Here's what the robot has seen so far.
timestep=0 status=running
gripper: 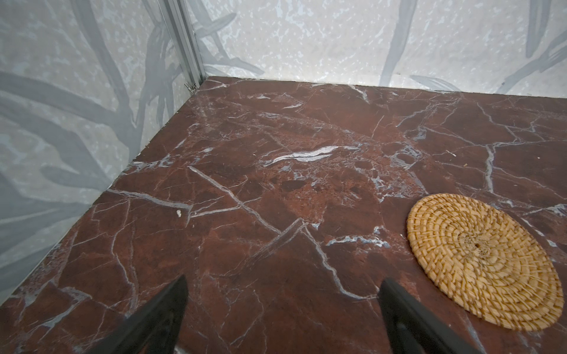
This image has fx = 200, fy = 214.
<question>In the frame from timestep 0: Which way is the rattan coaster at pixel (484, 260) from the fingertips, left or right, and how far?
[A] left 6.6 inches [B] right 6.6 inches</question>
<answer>B</answer>
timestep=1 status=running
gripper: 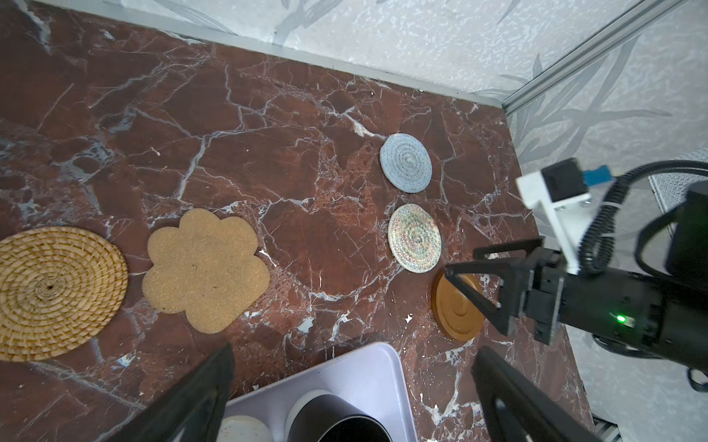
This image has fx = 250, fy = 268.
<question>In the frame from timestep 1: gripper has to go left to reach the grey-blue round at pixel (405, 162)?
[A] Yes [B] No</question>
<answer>B</answer>
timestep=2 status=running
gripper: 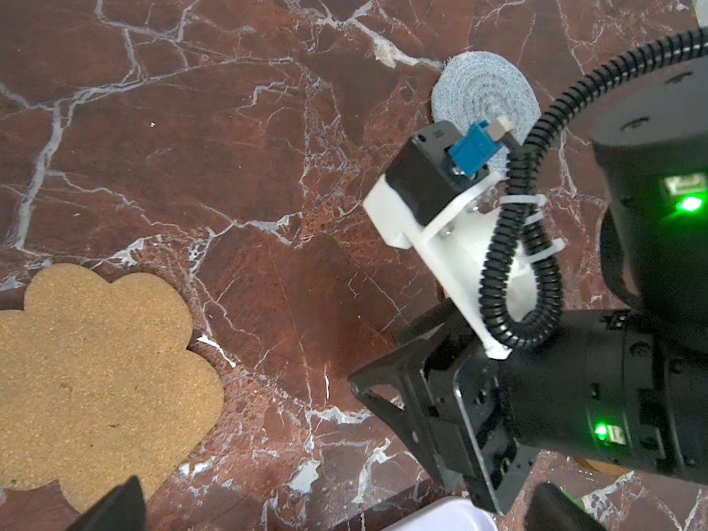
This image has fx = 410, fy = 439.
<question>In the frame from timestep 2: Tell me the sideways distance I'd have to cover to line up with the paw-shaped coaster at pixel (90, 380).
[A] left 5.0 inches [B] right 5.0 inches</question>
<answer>A</answer>
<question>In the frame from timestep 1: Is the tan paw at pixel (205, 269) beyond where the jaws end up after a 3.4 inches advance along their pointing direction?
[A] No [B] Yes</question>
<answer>B</answer>
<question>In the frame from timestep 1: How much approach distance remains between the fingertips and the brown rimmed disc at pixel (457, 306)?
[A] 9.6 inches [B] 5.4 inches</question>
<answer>A</answer>
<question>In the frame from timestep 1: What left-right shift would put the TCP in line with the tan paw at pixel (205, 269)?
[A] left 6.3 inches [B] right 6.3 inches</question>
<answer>A</answer>
